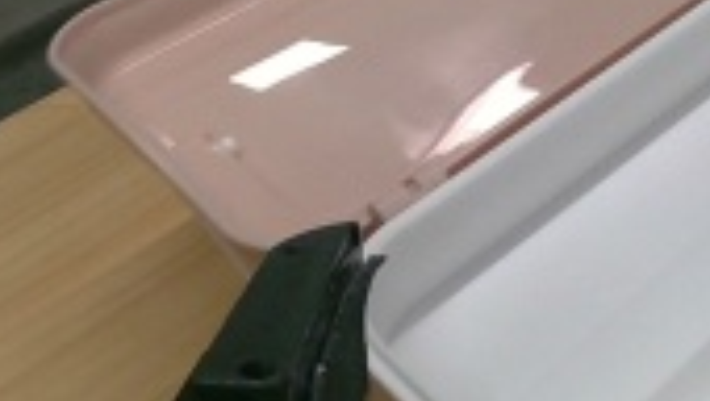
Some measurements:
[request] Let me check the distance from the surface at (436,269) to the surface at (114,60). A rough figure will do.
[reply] 16 cm
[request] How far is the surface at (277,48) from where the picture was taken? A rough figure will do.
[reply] 32 cm
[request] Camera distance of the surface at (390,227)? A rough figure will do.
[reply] 20 cm
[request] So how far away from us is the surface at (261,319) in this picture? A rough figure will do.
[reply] 8 cm
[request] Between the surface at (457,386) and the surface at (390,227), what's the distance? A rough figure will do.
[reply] 4 cm
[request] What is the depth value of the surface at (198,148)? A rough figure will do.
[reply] 28 cm
